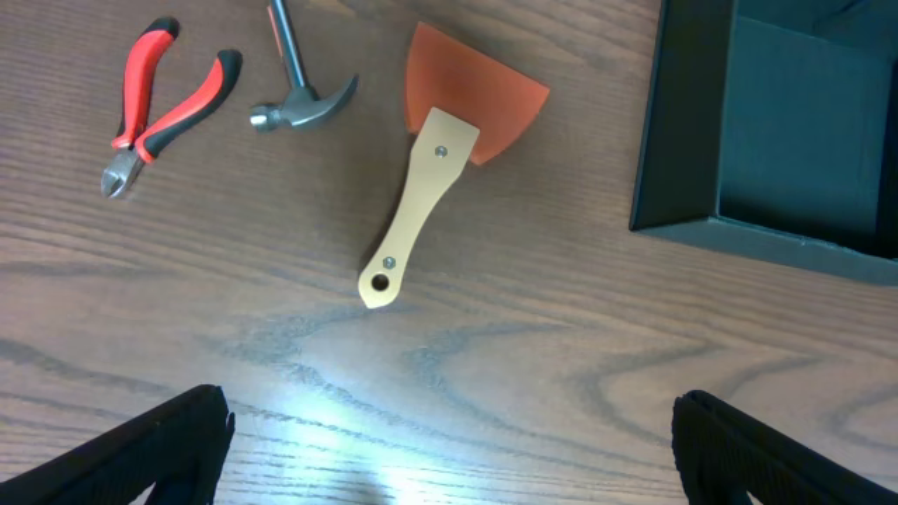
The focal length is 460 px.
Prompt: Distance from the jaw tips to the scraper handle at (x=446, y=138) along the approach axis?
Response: Around 213 mm to go.

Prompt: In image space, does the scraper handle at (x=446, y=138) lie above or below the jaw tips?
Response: In the picture, the scraper handle at (x=446, y=138) is above the jaw tips.

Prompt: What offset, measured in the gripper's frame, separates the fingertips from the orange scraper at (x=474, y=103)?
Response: 14 mm to the right, 30 mm up and 235 mm forward from the fingertips.

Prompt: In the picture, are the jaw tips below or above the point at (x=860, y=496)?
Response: In the picture, the jaw tips are above the point at (x=860, y=496).

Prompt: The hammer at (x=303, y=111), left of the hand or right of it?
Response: My answer: left.

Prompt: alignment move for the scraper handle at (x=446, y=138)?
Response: Shift 3 mm to the left and 12 mm up.

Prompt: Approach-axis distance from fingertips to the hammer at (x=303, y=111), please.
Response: I'd say 212 mm.

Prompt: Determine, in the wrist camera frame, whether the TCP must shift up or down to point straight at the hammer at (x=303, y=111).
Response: Head up to aim at the hammer at (x=303, y=111).

